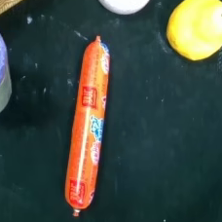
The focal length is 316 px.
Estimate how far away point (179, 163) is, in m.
0.337
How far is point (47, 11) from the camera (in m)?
0.355
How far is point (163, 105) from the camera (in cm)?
35.3
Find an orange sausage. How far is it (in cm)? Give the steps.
Location: (89, 126)
Opposite edges: (76, 216), (99, 36)
Span in the image = sqrt((99 - 76)^2 + (216 - 36)^2) = 181 px
Real span: about 18.0 cm
Distance from the camera = focal length * real span / span in the image = 316 * 18.0 / 181 = 31.4 cm
